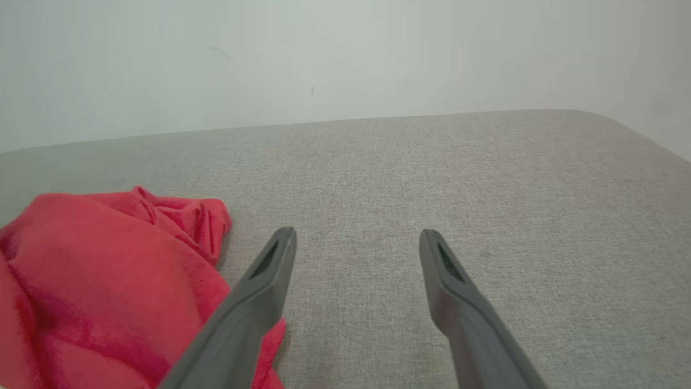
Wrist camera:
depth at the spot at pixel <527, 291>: 6.9 inches
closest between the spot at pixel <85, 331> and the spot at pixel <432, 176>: the spot at pixel <85, 331>
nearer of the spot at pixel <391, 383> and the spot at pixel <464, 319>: the spot at pixel <464, 319>
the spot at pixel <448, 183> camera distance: 10.3 inches
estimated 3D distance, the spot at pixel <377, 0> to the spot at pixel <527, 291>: 20.7 inches
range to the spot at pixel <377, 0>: 20.7 inches
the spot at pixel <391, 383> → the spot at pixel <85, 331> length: 5.3 inches
